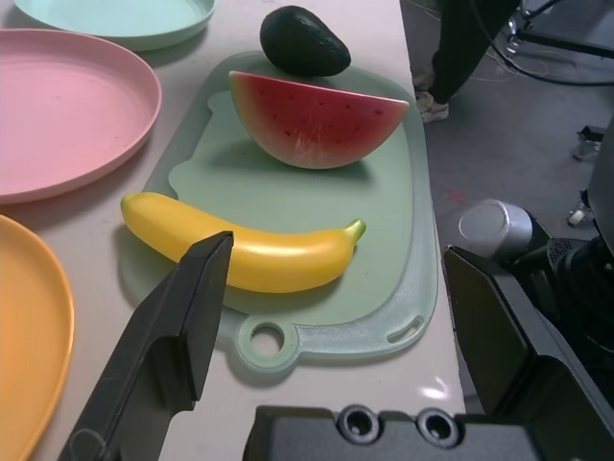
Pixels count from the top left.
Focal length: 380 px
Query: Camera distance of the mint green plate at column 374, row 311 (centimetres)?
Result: 24.2cm.
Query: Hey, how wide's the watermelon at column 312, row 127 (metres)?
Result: 0.062m.
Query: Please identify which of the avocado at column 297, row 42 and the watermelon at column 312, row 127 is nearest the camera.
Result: The watermelon.
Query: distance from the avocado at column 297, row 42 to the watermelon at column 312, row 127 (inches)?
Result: 5.3in.
